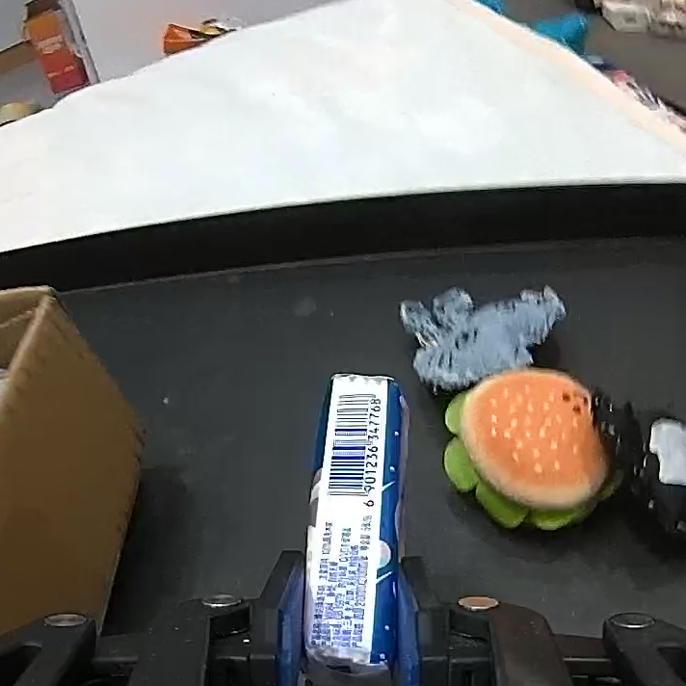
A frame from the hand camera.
Q: An arrow drawn on the photo from the grey plush @ 479,335 to the blue tissue pack points which way horizontally, left or right?
A: left
Q: To stop the blue tissue pack from being pushed sideways into the grey plush @ 479,335, which side of the blue tissue pack should a stopper go on, right or left, as the camera sees it?
A: right
Q: If a printer prints this photo starting from its top edge, which of the grey plush @ 479,335 or the blue tissue pack gets printed first?
A: the grey plush
